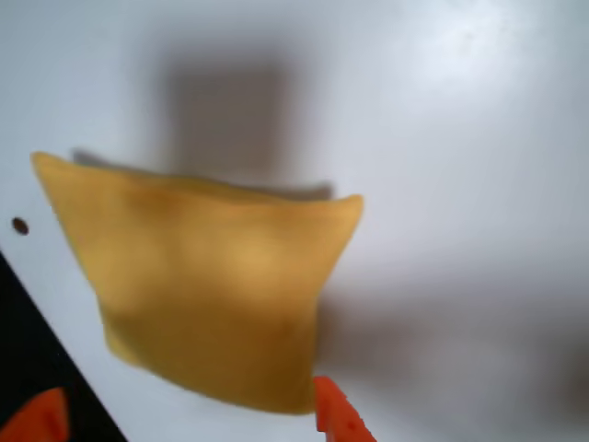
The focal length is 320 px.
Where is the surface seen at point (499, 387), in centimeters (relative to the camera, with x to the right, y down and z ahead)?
(10.5, 8.3, 16.3)

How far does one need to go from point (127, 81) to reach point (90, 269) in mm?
103

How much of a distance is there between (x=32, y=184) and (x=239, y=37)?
118mm

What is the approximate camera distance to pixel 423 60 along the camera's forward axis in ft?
0.338

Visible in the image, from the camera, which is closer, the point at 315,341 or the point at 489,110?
the point at 489,110

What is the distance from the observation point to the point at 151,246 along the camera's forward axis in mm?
157

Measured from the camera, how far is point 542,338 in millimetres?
147

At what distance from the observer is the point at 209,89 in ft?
0.377

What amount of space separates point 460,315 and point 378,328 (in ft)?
0.121

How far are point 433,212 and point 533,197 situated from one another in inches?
1.40

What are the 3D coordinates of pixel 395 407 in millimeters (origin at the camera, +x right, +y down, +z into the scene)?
(57, 101, 178)

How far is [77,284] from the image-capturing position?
17.5cm

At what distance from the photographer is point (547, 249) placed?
127mm

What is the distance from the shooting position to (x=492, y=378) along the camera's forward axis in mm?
160

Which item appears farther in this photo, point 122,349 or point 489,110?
point 122,349

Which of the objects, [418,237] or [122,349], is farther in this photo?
[122,349]

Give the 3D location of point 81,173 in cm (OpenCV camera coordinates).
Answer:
(-9.4, -2.3, 14.3)

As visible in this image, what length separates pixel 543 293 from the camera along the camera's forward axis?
0.446ft

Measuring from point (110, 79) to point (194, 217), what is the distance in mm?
60

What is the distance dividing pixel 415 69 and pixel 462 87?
17 millimetres

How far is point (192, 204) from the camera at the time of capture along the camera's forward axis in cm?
13.9
